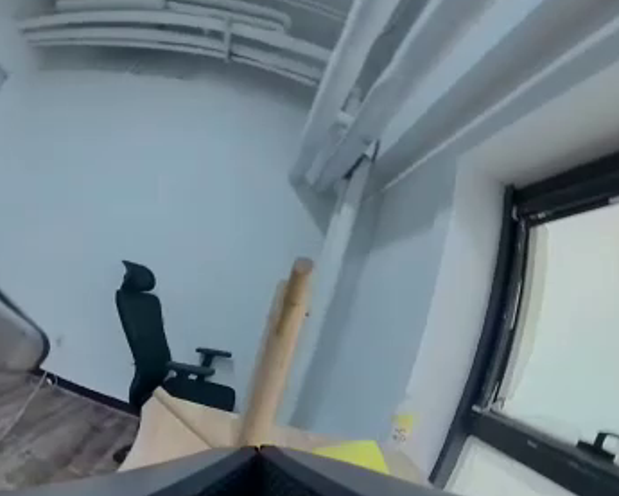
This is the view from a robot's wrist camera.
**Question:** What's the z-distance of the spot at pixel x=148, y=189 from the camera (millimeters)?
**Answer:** Around 1748 millimeters.

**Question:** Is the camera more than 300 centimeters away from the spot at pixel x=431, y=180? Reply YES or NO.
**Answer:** NO.

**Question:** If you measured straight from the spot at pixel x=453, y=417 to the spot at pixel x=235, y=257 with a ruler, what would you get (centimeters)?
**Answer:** Around 151.3 centimeters.

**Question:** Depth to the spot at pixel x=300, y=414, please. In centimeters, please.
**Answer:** Around 147.9 centimeters.

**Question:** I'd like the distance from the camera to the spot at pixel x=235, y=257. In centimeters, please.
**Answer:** Around 179.3 centimeters.

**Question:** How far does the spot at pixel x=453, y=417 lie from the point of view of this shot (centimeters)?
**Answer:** Around 80.7 centimeters.

